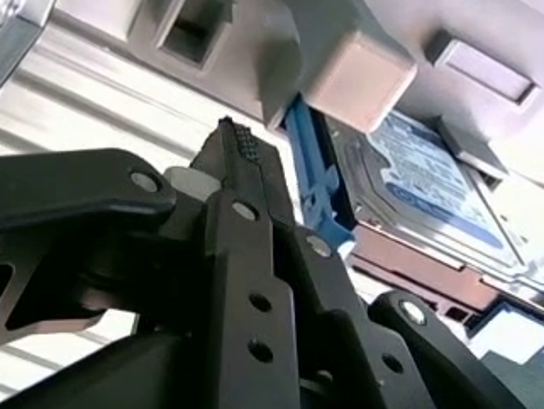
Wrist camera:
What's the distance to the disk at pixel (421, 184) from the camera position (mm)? 296 millimeters
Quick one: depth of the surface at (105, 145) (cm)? 38.4 centimeters
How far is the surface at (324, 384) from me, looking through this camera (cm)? 9.8 centimeters
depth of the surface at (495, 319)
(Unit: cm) 25.9 centimeters
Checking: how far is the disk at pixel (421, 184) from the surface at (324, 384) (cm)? 20.9 centimeters
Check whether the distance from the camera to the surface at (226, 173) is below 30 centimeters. yes
